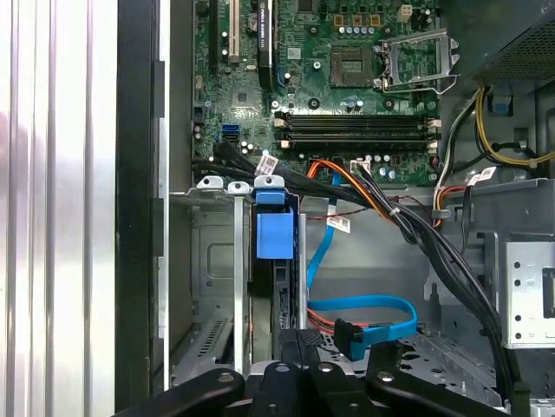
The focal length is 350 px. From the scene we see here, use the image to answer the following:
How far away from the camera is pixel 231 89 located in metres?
0.341

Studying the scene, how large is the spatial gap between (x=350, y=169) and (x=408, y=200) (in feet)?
0.242

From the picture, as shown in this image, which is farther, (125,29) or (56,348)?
(56,348)

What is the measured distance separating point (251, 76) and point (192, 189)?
7.48 inches

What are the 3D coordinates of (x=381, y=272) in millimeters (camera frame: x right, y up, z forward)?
(109, -61, 357)

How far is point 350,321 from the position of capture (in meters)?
0.353

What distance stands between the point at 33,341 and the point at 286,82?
1.213 feet

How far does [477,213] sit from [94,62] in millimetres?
399

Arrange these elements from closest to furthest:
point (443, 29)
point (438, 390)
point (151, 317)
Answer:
point (438, 390) < point (151, 317) < point (443, 29)

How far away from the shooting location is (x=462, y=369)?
9.63 inches

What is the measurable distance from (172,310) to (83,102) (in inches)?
9.74

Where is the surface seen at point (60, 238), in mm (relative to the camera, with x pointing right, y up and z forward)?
(-224, -26, 354)

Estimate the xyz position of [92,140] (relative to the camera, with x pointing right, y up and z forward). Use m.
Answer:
(-0.193, 0.077, 0.358)

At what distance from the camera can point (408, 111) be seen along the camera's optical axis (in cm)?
34.3

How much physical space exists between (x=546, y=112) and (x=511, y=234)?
0.190m

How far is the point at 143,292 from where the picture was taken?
180 mm

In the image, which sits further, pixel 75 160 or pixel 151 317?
pixel 75 160

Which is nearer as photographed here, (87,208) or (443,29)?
(443,29)

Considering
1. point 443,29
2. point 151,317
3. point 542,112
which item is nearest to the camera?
point 151,317

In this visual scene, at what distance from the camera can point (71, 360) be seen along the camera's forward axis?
350 mm

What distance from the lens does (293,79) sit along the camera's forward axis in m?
0.342

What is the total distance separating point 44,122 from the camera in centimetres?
35.8

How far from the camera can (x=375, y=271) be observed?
357mm
